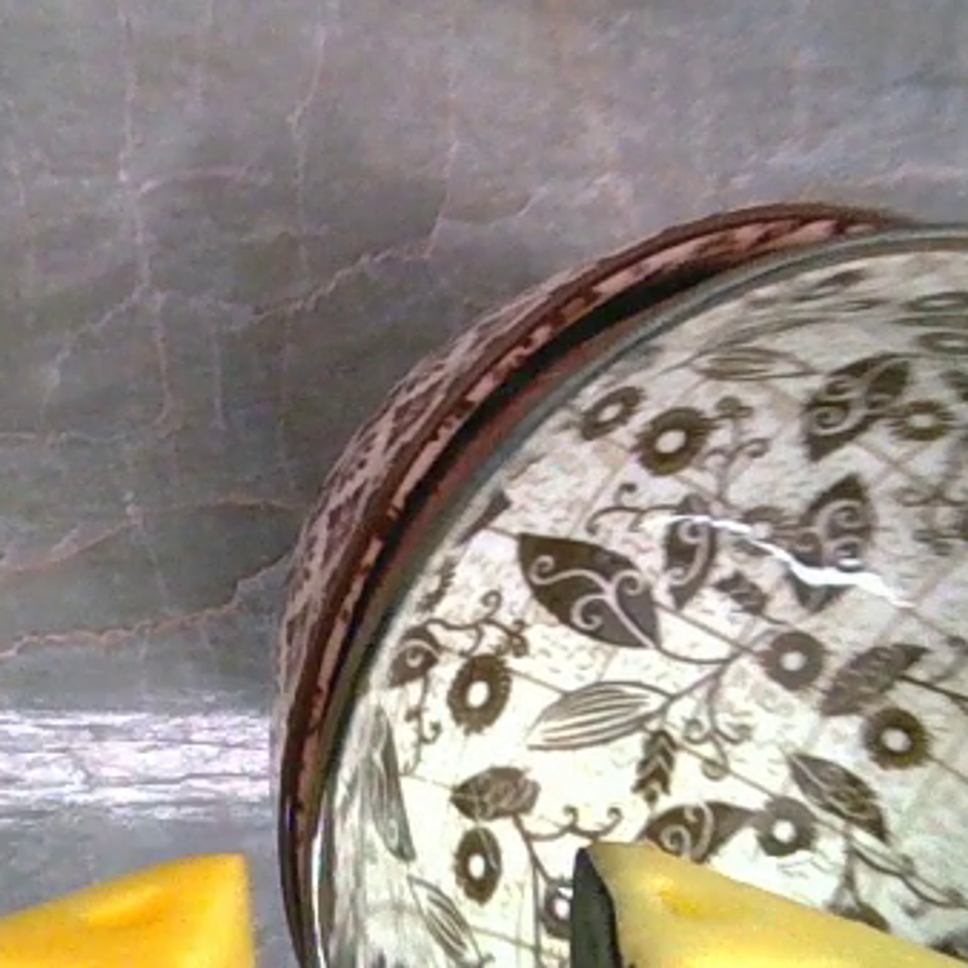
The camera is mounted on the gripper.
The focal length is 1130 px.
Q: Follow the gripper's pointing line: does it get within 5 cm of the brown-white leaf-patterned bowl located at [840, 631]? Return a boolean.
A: False
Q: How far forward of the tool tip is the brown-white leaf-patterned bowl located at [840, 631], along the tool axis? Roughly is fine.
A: 7 cm
